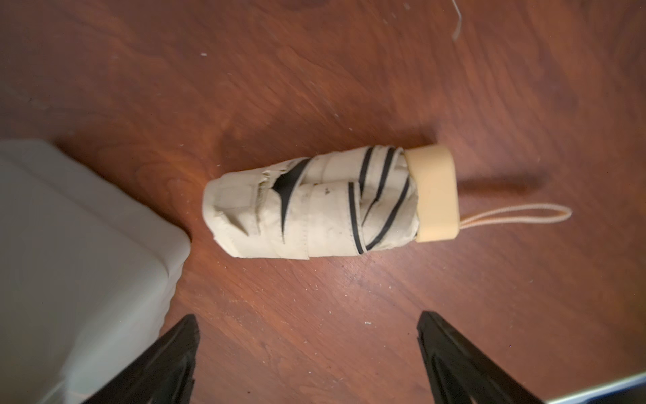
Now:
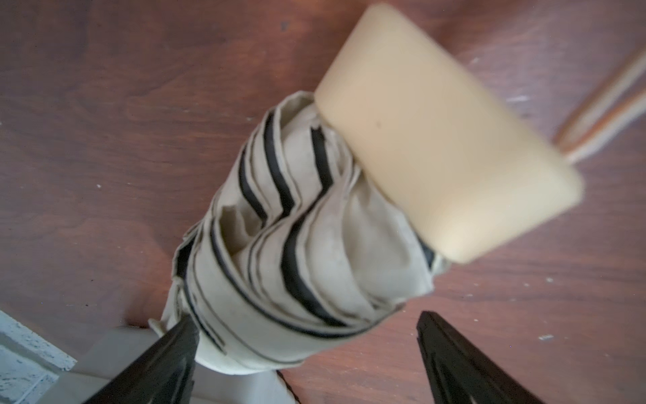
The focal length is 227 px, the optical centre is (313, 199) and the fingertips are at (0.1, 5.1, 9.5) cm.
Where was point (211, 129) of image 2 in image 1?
[314, 101]
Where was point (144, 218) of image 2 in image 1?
[212, 98]
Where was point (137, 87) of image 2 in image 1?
[299, 50]
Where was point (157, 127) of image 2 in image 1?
[287, 72]
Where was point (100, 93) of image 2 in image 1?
[275, 29]
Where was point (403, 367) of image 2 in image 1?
[280, 313]
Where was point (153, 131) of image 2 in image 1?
[282, 71]
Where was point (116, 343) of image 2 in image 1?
[48, 155]
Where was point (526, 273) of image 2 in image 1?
[384, 278]
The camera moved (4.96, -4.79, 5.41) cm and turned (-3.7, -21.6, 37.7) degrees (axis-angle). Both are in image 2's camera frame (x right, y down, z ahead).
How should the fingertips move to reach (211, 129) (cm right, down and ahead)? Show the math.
Match in image 1: (314, 101)
Lens distortion: small
Corrected for the turn = (314, 101) rotated by (3.7, 21.6, -37.7) degrees = (328, 75)
Shift in x = 328 − 211 = 117 px
Pixels from centre = 328 − 313 = 15 px
Depth = (focal length × move right − pixels from centre × move ahead) ÷ shift = (227 × 4.96 − 15 × 5.41) ÷ 117 = (1125.92 − 81.15) ÷ 117 = 1044.77 ÷ 117 = 8.9 cm
Right of the camera ≈ -4.0 cm
Down from the camera ≈ -2.6 cm
Offset = (right, down, depth) − fingertips = (-4.0, -2.6, 8.9) − (0.1, 5.1, 9.5) = (-4.1, -7.7, -0.6) cm
Between the fingers? no
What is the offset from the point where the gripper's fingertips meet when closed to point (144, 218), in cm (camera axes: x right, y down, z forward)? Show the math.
Match in image 1: (212, 98)
Lens distortion: small
Corrected for the turn = (212, 98) rotated by (3.7, 21.6, -37.7) degrees = (258, 144)
Shift in x = 258 − 144 = 114 px
Pixels from centre = 258 − 313 = -55 px
Depth = (focal length × move right − pixels from centre × move ahead) ÷ shift = (227 × 4.96 − (-55) × 5.41) ÷ 114 = (1125.92 − (-297.55)) ÷ 114 = 1423.47 ÷ 114 = 12.5 cm
Right of the camera = (x − centre x) × depth ÷ focal length = (144 − 313) × 12.5 ÷ 227 = -9.3 cm
Down from the camera = (y − centre y) × depth ÷ focal length = (218 − 199) × 12.5 ÷ 227 = 1.0 cm
Offset = (right, down, depth) − fingertips = (-9.3, 1.0, 12.5) − (0.1, 5.1, 9.5) = (-9.4, -4.1, 3.0) cm
Between the fingers? no
